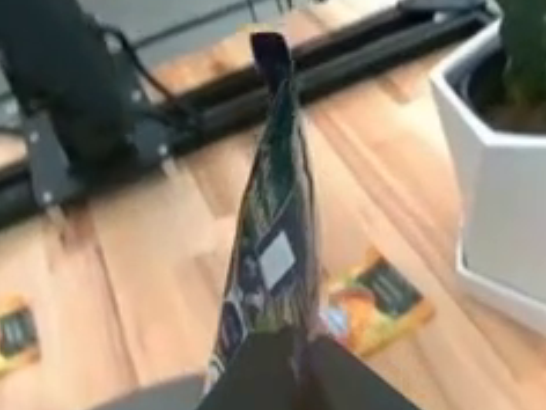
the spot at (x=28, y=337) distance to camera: 54 cm
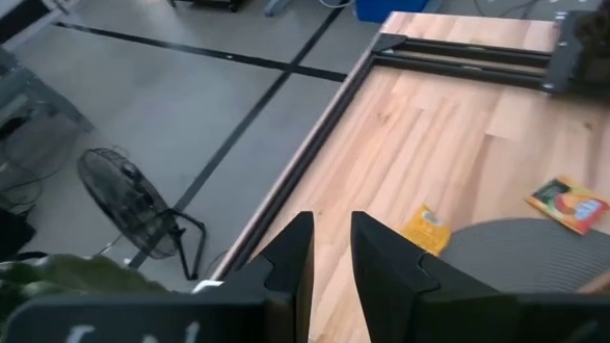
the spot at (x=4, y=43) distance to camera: 369 cm
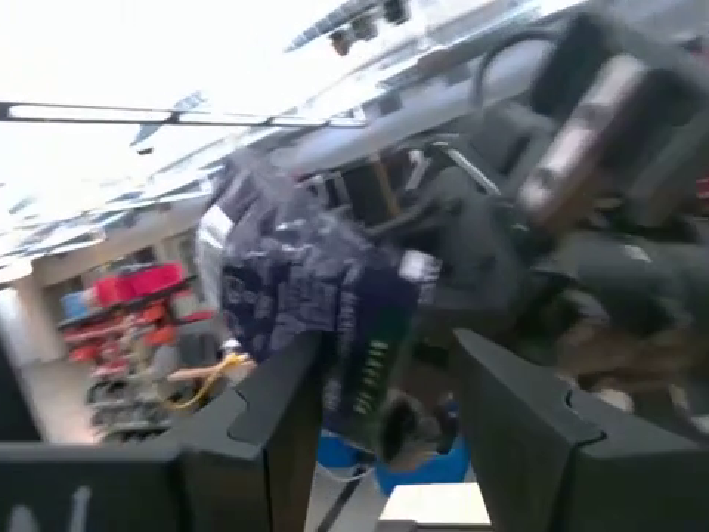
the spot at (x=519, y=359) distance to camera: 9 cm
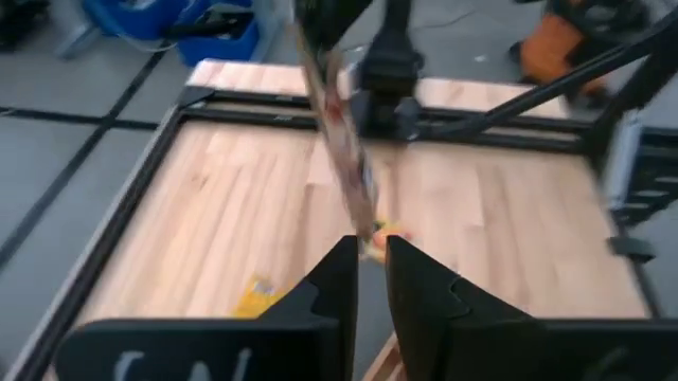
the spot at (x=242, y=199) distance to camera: 54 cm
